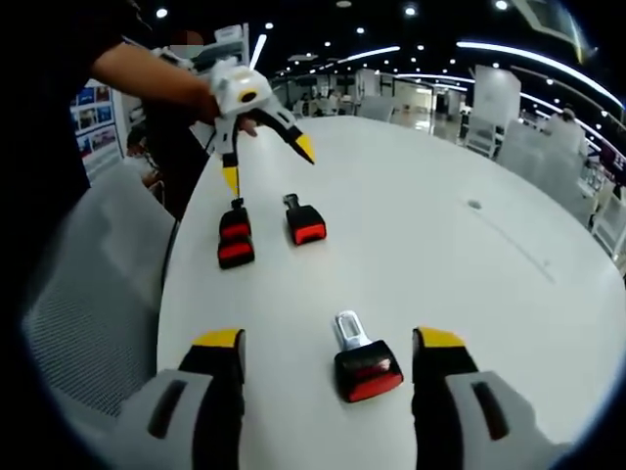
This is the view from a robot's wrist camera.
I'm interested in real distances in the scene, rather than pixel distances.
A straight line from the spot at column 293, row 297 to the spot at column 391, row 323 would be 11.1 cm long.
A straight line from the spot at column 154, row 203 to the spot at column 355, row 71 would be 652.2 cm long.
A straight line from the spot at column 215, row 259 to the spot at column 223, row 101 would be 22.7 cm long.
The scene depth at the spot at column 223, row 101 is 20.6 cm.
Out of the spot at column 215, row 259 and the spot at column 154, row 203, closest to the camera is the spot at column 215, row 259.
Comparing the spot at column 391, row 323 and the spot at column 445, row 112, the more distant object is the spot at column 445, row 112.
The depth of the spot at column 355, row 71 is 448.7 cm.
The photo places the spot at column 293, row 297 at a depth of 22.7 cm.
